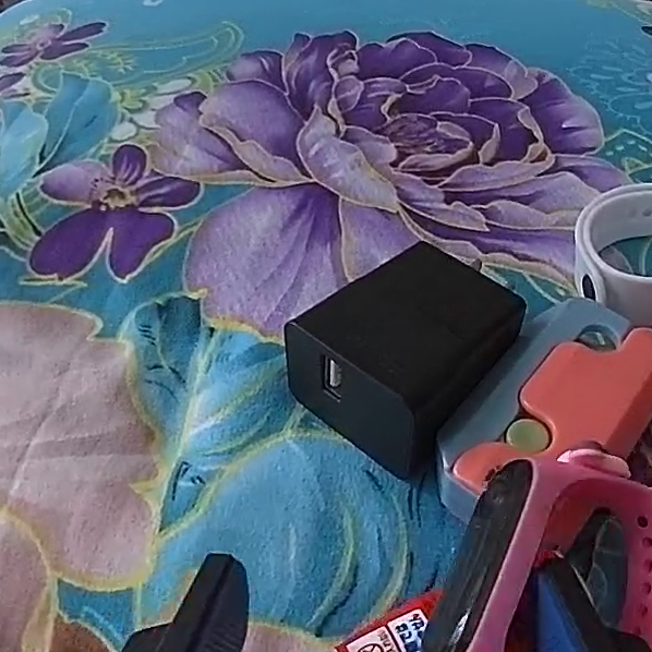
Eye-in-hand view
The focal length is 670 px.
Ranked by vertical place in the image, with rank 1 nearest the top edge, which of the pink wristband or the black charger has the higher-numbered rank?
the pink wristband
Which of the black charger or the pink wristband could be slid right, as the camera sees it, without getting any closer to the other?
the pink wristband
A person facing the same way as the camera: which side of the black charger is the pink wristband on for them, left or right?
right
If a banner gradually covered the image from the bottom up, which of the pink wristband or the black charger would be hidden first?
the pink wristband
